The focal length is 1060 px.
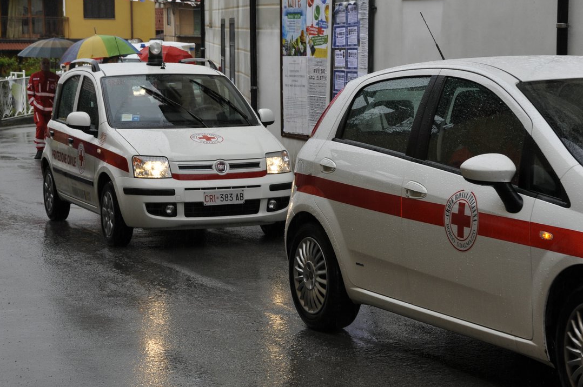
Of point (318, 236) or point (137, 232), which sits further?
point (137, 232)

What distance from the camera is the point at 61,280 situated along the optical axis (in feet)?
29.2

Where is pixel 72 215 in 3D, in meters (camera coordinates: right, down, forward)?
(-2.67, 0.27, 13.07)

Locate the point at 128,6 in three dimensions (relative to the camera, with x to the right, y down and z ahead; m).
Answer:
(-8.81, -10.11, 57.72)

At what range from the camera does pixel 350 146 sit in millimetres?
6599

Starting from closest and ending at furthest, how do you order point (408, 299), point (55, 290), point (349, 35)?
1. point (408, 299)
2. point (55, 290)
3. point (349, 35)

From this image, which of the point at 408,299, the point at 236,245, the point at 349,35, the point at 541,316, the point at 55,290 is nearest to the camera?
the point at 541,316

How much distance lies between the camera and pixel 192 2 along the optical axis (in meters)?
67.0

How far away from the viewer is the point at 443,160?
5765mm

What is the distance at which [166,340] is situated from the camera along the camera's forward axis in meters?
6.80

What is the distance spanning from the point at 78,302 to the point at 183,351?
1763 mm

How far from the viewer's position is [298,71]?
16272 mm

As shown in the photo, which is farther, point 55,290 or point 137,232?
point 137,232

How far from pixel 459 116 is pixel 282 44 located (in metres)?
11.1

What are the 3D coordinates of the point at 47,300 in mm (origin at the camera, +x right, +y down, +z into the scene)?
(-1840, 809, 8082)

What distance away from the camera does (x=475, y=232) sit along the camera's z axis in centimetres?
533

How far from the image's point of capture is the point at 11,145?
23756mm

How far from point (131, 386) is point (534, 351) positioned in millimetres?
2160

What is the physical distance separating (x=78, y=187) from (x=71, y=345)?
16.2ft

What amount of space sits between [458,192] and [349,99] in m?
1.56

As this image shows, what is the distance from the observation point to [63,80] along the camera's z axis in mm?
12523

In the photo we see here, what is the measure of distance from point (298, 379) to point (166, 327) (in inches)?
61.0

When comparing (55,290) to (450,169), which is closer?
(450,169)
